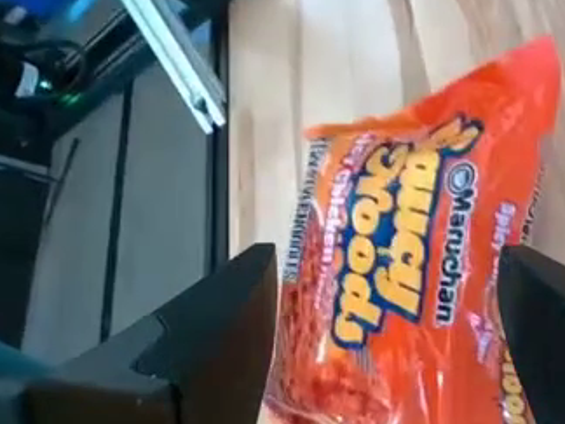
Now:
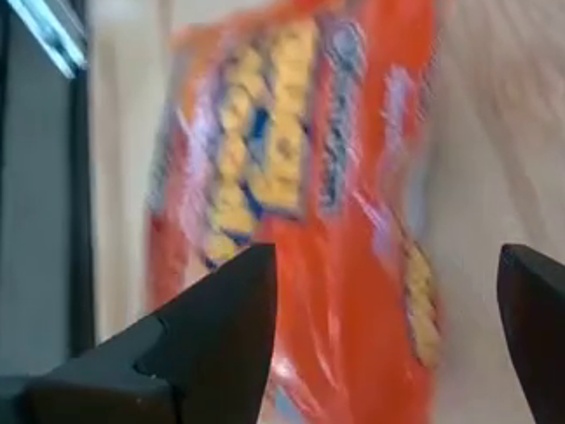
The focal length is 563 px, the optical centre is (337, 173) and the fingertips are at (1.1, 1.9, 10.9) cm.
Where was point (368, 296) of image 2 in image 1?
[471, 395]
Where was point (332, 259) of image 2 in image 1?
[443, 362]
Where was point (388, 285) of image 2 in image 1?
[488, 387]
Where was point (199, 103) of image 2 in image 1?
[335, 204]
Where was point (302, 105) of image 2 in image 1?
[424, 227]
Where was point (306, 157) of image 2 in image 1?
[425, 273]
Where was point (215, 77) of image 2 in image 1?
[349, 184]
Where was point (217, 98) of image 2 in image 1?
[350, 203]
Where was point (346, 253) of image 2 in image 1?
[455, 359]
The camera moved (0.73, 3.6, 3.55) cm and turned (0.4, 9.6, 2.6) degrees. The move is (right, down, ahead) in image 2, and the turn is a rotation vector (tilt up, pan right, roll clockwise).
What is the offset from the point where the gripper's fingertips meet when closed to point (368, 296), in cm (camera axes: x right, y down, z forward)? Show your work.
Match in image 1: (471, 395)
Lens distortion: small
With the camera's turn undone = (471, 395) rotated by (-0.4, -9.6, -2.6) degrees = (384, 390)
Shift in y = 390 - 296 = 94 px
Pixels from centre = 390 - 173 = 217 px
Depth = (focal length * move down - pixels from centre * move ahead) / shift = (563 * 3.6 - 217 * 3.55) / 94 = (2026.8 - 770.35) / 94 = 1256.45 / 94 = 13.4 cm
Right of the camera = (x - centre x) * depth / focal length = (368 - 337) * 13.4 / 563 = 0.7 cm
Down from the camera = (y - centre y) * depth / focal length = (296 - 173) * 13.4 / 563 = 2.9 cm
From the fingertips = (right, down, depth) - fingertips = (0.7, 2.9, 13.4) - (1.1, 1.9, 10.9) = (-0.4, 1.0, 2.5) cm
Between the fingers? no
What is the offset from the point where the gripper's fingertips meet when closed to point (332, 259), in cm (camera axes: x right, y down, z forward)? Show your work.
Match in image 1: (443, 362)
Lens distortion: small
With the camera's turn undone = (443, 362) rotated by (-0.4, -9.6, -2.6) degrees = (356, 360)
Shift in y = 360 - 259 = 101 px
Pixels from centre = 360 - 173 = 187 px
Depth = (focal length * move down - pixels from centre * move ahead) / shift = (563 * 3.6 - 187 * 3.55) / 101 = (2026.8 - 663.85) / 101 = 1362.95 / 101 = 13.5 cm
Right of the camera = (x - centre x) * depth / focal length = (332 - 337) * 13.5 / 563 = -0.1 cm
Down from the camera = (y - centre y) * depth / focal length = (259 - 173) * 13.5 / 563 = 2.1 cm
From the fingertips = (right, down, depth) - fingertips = (-0.1, 2.1, 13.5) - (1.1, 1.9, 10.9) = (-1.2, 0.2, 2.6) cm
Between the fingers? no
